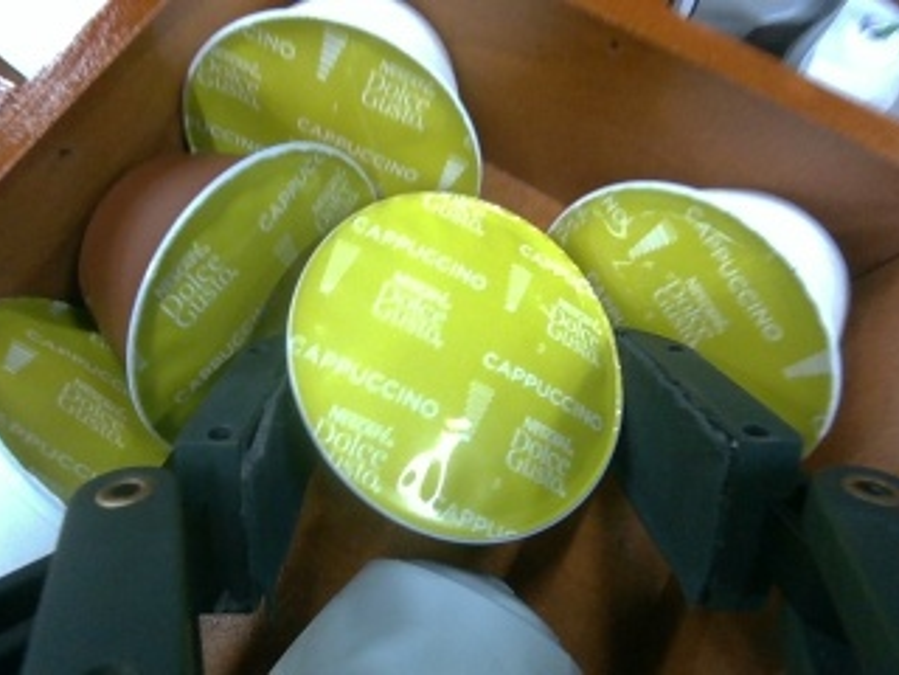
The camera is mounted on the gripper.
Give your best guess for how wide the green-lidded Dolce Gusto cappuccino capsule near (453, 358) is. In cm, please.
About 4.8 centimeters across.
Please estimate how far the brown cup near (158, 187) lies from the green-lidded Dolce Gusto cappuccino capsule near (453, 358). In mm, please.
50 millimeters
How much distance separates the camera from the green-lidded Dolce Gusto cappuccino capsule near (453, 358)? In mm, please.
That's 78 millimeters.
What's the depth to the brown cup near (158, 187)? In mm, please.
Looks like 88 millimeters.
